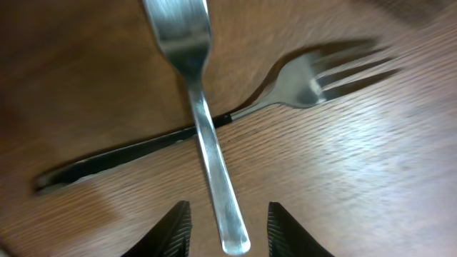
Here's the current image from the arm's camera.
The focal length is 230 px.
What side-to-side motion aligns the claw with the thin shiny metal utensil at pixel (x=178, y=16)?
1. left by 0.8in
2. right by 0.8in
1
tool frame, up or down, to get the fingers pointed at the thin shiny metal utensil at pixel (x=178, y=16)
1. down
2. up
2
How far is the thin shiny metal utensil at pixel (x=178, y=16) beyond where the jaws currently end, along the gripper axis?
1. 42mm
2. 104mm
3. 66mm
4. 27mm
1
